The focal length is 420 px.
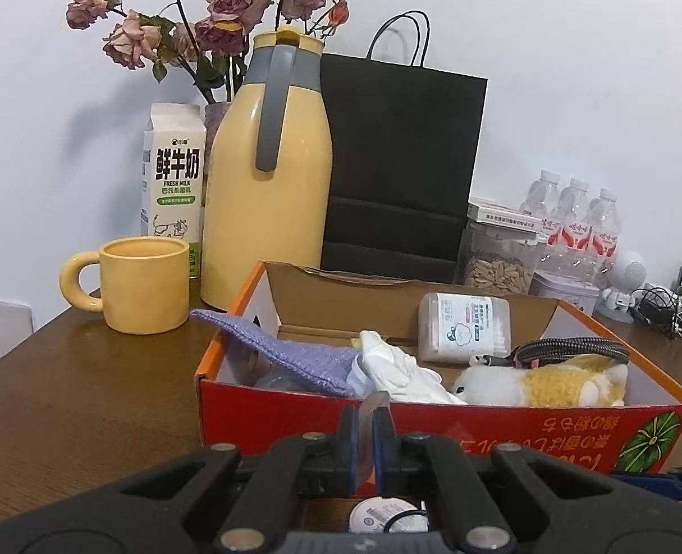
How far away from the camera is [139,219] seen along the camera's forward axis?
683 mm

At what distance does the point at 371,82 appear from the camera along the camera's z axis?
0.531 metres

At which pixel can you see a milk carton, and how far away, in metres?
[172,186], 0.498 metres

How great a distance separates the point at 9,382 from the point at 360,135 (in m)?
0.496

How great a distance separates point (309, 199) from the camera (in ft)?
1.445

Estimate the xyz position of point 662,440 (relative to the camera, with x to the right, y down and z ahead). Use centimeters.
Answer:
(22.7, 11.1, 21.5)

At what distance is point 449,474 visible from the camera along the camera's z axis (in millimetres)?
76

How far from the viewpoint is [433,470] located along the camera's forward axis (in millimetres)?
80

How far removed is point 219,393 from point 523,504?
15.0 cm

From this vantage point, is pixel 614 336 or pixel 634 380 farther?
pixel 614 336

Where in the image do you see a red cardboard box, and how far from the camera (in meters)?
[480,433], 0.197 meters

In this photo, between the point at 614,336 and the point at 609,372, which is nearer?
the point at 609,372

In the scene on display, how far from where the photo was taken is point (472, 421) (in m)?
0.194

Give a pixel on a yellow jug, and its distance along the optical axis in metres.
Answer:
(270,174), 0.407 metres

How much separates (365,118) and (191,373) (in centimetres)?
39.8

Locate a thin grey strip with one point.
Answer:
(374, 402)

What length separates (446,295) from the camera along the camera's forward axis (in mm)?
386

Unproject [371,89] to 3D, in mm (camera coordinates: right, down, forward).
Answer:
(38, -257, 533)

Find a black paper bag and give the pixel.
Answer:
[402, 163]

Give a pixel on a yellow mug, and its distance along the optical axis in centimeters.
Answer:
[144,284], 36.1 centimeters

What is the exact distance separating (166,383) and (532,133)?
0.659m

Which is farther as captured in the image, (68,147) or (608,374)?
(68,147)

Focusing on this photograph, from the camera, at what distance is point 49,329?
0.348 metres
